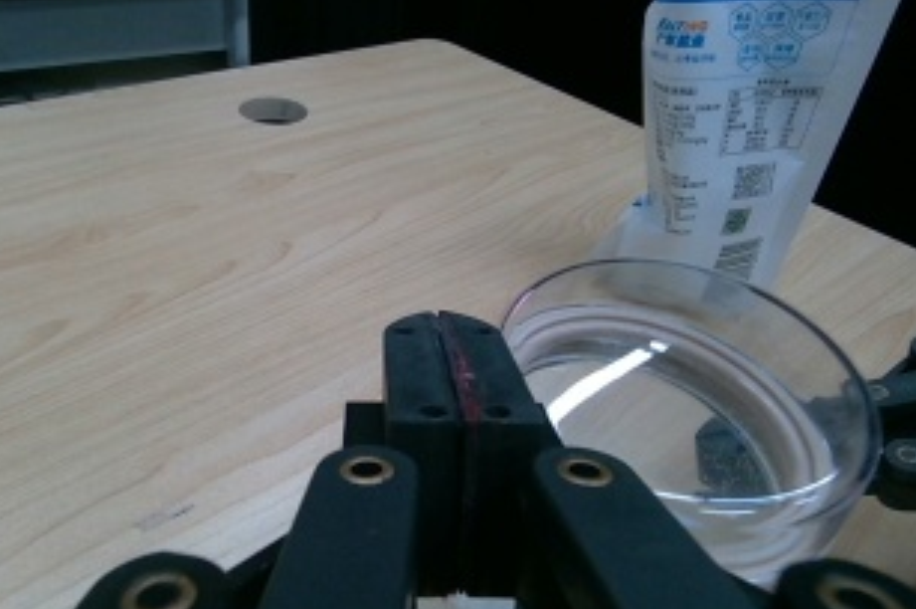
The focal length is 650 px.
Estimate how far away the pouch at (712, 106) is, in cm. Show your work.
Real size ~ 8.8 cm
Edges: (643, 93), (839, 130)
Size in pixels = sqrt((839 - 643)**2 + (130 - 93)**2) = 199 px
Distance = focal length * real size / size in pixels = 650 * 8.8 / 199 = 28.7 cm
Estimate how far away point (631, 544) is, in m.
0.06
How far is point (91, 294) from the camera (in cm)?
29.5
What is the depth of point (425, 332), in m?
0.11
